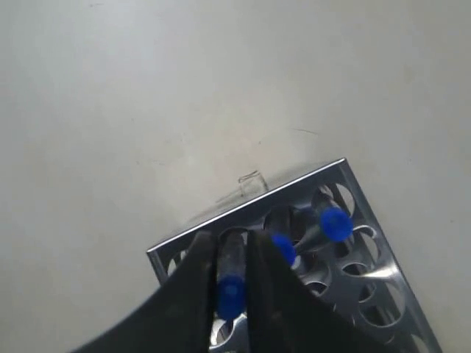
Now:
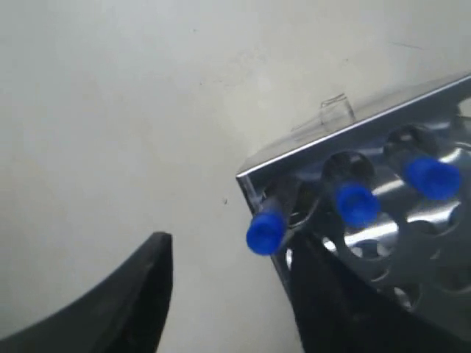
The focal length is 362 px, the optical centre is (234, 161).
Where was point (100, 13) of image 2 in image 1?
[50, 105]
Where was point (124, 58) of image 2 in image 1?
[69, 142]
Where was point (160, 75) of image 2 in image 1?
[101, 156]
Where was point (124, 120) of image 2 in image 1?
[68, 195]
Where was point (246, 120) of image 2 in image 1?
[177, 194]
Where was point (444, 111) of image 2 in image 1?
[305, 196]
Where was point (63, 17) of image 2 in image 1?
[17, 108]
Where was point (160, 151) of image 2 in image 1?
[100, 222]
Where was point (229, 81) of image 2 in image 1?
[162, 161]
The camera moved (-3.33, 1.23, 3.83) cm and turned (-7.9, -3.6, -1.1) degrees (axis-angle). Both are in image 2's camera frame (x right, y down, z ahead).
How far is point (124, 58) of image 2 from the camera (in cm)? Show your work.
In image 1: (69, 142)
Lens distortion: small
Corrected for the turn = (69, 142) rotated by (7.9, 3.6, 1.1) degrees = (94, 89)
Disparity in y = 89 − 58 = 31 px
Pixels from centre = 89 − 161 = -72 px
Depth = (focal length × move down − pixels from centre × move ahead) ÷ disparity = (362 × 1.23 − (-72) × 3.83) ÷ 31 = (445.26 − (-275.76)) ÷ 31 = 721.02 ÷ 31 = 23.3 cm
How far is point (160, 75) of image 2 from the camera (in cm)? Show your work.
In image 1: (101, 156)
Lens distortion: small
Corrected for the turn = (101, 156) rotated by (7.9, 3.6, 1.1) degrees = (125, 104)
Disparity in x = 125 − 160 = -35 px
Pixels from centre = 125 − 234 = -109 px
Depth = (focal length × move right − pixels from centre × move ahead) ÷ disparity = (362 × (-3.33) − (-109) × 3.83) ÷ (-35) = (-1205.46 − (-417.47)) ÷ (-35) = -787.99 ÷ (-35) = 22.5 cm
